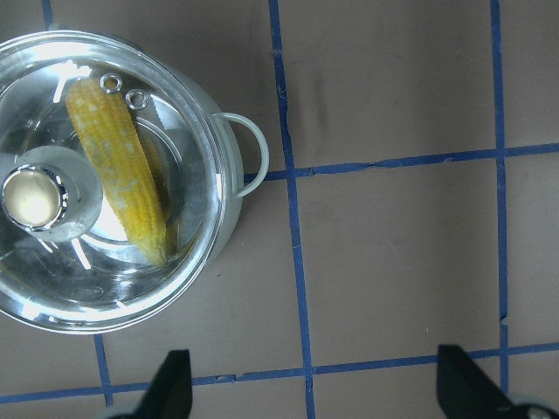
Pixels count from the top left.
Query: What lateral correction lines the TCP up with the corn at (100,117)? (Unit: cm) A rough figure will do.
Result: 17 cm left
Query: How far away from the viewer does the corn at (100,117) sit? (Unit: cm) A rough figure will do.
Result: 35 cm
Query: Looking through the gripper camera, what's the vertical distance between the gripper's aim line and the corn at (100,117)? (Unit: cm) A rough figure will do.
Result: 12 cm up
